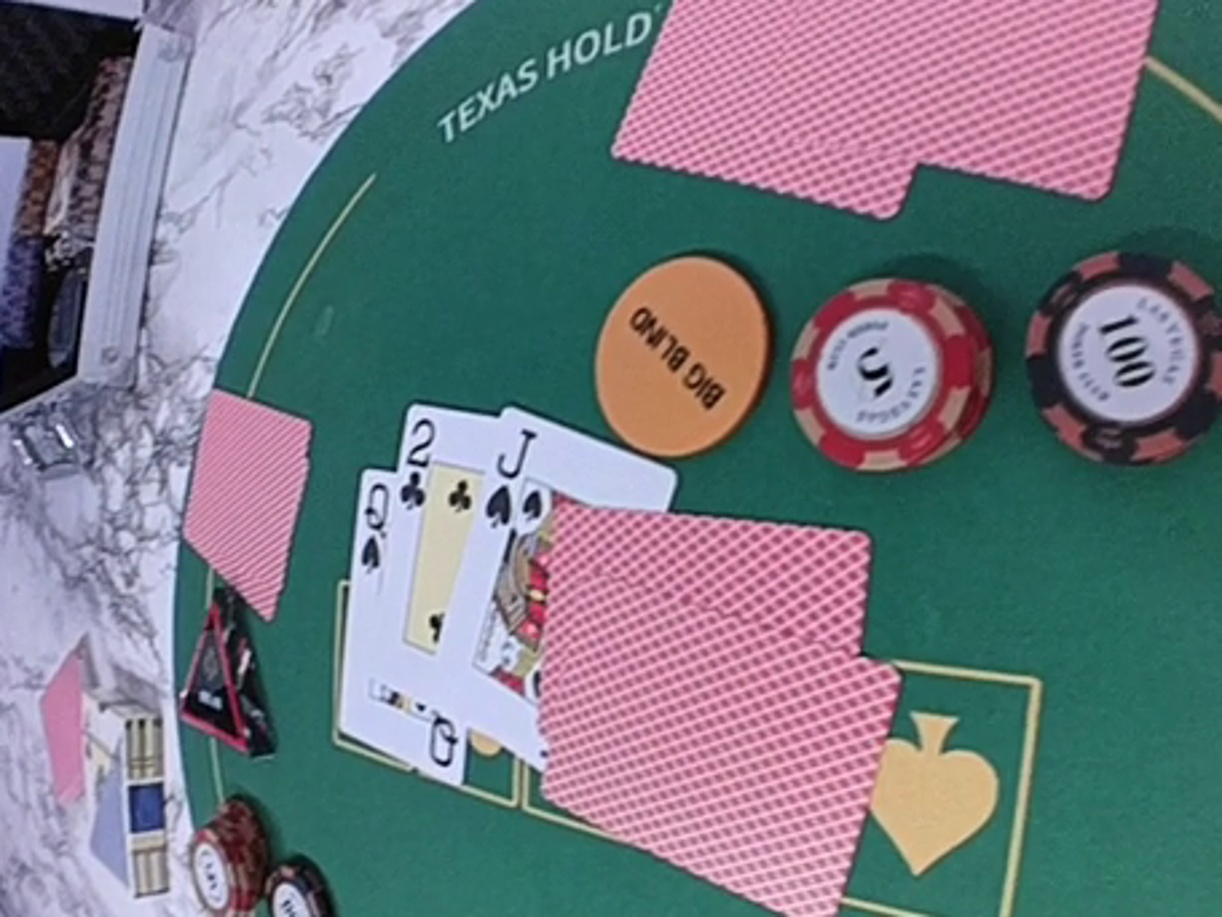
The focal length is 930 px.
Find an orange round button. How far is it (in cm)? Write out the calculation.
Pixel: (682, 349)
Edge pixels: (683, 258), (683, 457)
Size in pixels = 457 − 258 = 199 px
Physical size ≈ 4.9 cm
Distance from the camera = focal length × physical size ÷ size in pixels = 930 × 4.9 ÷ 199 = 22.9 cm
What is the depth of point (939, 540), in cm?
18.7
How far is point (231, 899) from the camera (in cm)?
30.1
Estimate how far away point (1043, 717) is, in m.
0.17
